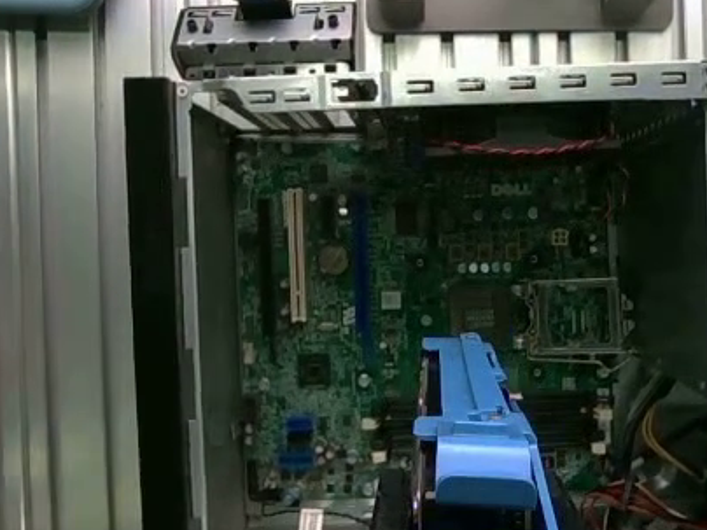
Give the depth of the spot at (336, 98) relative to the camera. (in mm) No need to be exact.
297
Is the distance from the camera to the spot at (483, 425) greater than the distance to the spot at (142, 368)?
No.
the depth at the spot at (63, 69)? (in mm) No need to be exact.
485
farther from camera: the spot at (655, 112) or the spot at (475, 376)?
spot at (655, 112)
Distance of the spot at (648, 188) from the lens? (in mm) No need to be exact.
380
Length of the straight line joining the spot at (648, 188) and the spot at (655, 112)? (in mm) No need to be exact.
45
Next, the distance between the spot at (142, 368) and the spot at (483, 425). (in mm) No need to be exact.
206
